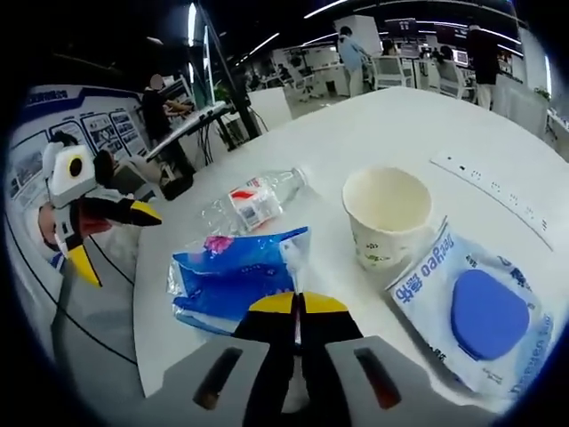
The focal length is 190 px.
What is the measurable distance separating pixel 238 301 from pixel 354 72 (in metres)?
3.77

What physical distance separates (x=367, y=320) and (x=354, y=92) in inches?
149.77

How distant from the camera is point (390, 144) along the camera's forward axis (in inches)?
12.51

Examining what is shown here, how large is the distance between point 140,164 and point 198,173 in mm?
1110

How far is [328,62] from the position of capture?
12.485ft

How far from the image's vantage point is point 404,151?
11.33 inches

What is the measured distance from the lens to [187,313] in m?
0.13

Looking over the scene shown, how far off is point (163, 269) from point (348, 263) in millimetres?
294

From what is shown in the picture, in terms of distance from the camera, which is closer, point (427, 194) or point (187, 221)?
point (427, 194)

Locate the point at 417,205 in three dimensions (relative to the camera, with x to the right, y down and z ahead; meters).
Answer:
(0.096, -0.002, 0.124)

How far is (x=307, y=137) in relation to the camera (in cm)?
43.9

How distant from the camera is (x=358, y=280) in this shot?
0.16m

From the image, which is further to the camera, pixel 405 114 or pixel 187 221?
pixel 405 114

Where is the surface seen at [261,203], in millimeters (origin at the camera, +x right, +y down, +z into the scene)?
(-40, -5, 230)

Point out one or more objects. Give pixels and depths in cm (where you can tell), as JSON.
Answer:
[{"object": "poster board", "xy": [84, 120]}, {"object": "blue packet", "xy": [233, 277], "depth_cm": 13.8}]

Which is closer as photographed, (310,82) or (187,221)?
(187,221)

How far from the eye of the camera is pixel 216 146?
63.45 inches

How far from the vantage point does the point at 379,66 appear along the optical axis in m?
1.96
